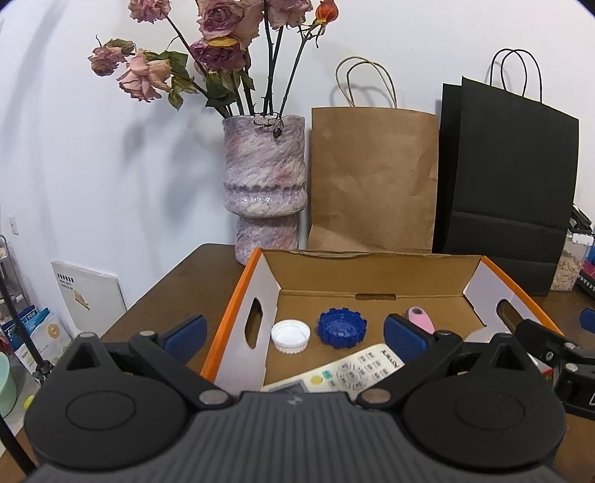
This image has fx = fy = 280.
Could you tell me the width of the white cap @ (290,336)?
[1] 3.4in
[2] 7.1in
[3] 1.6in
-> [3] 1.6in
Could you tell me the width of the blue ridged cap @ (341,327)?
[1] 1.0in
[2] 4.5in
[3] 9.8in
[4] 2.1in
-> [4] 2.1in
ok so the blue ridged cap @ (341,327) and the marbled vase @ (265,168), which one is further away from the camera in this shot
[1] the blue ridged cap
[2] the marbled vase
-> [2] the marbled vase
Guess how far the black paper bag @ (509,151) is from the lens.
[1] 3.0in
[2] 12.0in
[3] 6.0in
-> [2] 12.0in
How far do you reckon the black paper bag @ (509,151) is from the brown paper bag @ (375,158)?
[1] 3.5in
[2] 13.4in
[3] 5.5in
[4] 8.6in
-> [4] 8.6in
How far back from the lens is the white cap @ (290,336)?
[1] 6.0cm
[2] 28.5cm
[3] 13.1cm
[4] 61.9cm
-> [2] 28.5cm
